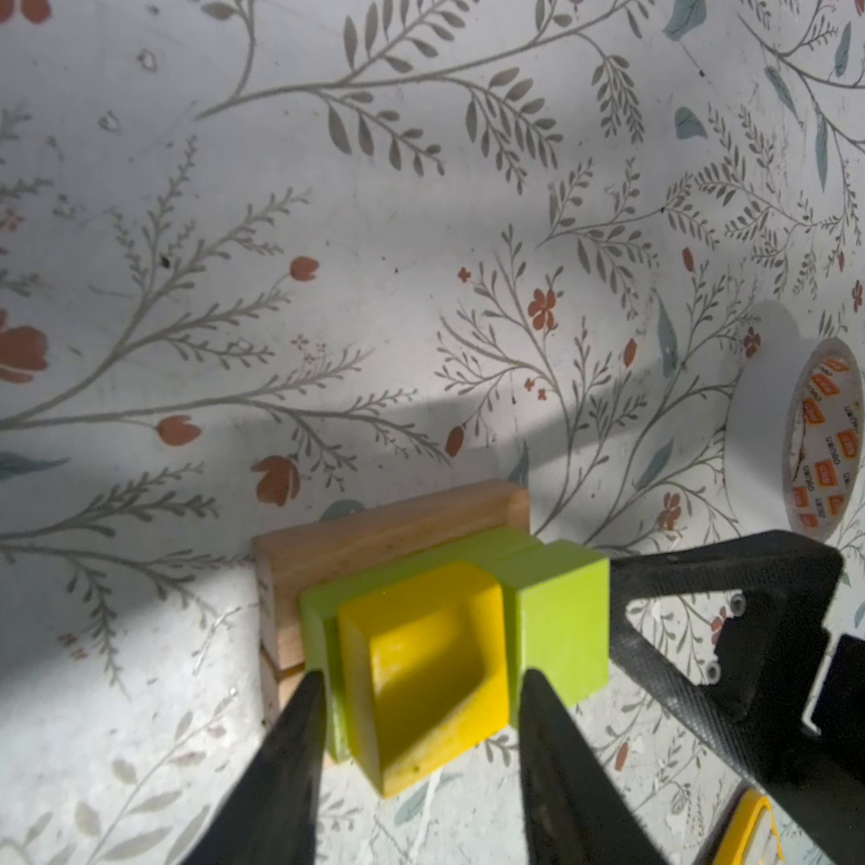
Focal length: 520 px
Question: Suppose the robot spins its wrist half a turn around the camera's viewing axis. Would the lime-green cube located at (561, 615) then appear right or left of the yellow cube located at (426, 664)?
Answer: left

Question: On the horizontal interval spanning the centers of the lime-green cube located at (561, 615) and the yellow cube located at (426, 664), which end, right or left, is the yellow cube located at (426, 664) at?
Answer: left

